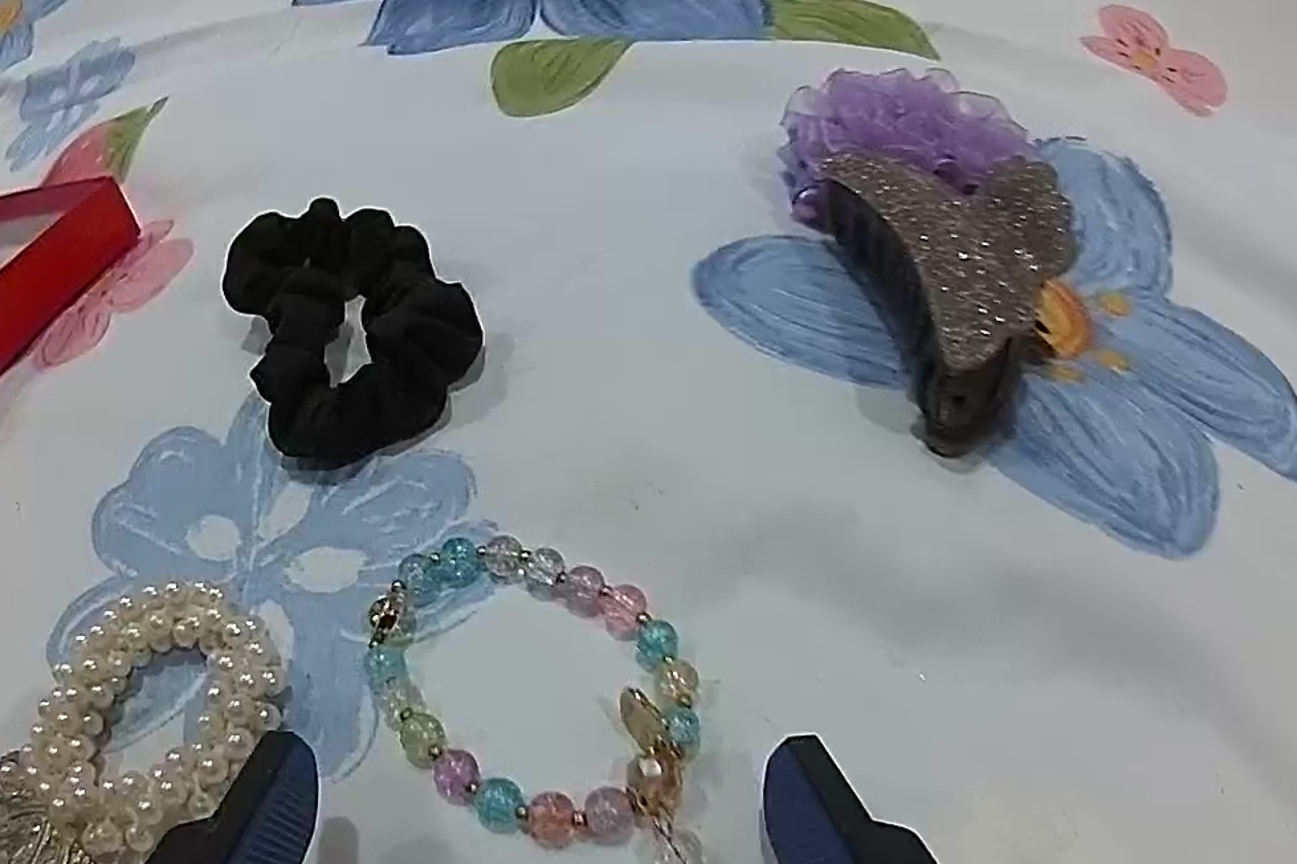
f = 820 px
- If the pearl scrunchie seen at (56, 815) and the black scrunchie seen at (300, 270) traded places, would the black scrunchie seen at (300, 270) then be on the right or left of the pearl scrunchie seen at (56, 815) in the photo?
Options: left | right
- left
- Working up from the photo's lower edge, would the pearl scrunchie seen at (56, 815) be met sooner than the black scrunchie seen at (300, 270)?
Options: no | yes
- yes
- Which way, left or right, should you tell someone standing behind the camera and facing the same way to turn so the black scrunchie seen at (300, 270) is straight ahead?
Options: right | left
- left
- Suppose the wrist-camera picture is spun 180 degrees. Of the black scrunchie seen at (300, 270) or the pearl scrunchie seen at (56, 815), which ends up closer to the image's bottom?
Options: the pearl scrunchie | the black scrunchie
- the black scrunchie
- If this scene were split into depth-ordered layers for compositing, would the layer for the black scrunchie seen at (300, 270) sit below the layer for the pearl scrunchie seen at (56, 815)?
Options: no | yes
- yes
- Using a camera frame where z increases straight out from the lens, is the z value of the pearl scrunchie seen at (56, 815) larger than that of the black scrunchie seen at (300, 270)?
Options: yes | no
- no
